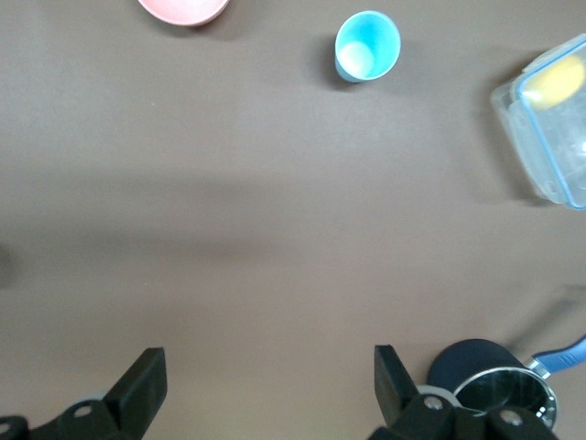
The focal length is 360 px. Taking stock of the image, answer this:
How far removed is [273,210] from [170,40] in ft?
0.906

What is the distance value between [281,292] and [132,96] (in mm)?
365

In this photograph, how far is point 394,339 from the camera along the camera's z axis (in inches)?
23.15

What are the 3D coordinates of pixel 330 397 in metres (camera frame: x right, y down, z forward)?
(0.062, 0.305, 0.611)

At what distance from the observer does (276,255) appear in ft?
1.817

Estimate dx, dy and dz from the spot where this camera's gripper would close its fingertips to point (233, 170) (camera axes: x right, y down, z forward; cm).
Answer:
(-8.1, -13.4, 36.1)

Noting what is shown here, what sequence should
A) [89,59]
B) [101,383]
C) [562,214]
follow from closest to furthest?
[89,59] → [562,214] → [101,383]

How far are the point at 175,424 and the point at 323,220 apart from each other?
447 mm

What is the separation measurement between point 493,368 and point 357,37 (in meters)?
0.506

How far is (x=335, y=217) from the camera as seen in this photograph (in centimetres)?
54.3

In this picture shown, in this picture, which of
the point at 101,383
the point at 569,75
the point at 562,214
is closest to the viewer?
the point at 569,75

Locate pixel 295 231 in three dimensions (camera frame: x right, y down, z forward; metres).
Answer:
(0.000, 0.015, 0.546)

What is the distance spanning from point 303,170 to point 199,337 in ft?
1.059

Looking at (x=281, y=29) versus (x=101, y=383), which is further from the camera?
(x=101, y=383)

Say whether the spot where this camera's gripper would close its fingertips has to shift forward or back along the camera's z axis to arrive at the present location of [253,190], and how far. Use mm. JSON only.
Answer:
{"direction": "forward", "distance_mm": 368}

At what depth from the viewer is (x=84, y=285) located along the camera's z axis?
560mm

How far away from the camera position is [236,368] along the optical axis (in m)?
0.596

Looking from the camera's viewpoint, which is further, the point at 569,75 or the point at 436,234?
the point at 436,234

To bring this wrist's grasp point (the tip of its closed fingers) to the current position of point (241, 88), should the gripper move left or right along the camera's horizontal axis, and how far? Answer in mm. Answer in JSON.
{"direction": "left", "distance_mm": 66}

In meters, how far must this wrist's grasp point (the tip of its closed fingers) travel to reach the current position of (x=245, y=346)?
0.455

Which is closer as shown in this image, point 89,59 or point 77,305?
point 89,59

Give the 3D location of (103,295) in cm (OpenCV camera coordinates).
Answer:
(-30.9, 11.9, 56.5)

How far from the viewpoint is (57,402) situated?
604 millimetres

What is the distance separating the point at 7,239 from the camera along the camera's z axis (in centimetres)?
54.1

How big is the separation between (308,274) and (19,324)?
1.563ft

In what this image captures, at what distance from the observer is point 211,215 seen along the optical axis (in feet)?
1.768

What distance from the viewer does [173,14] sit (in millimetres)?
463
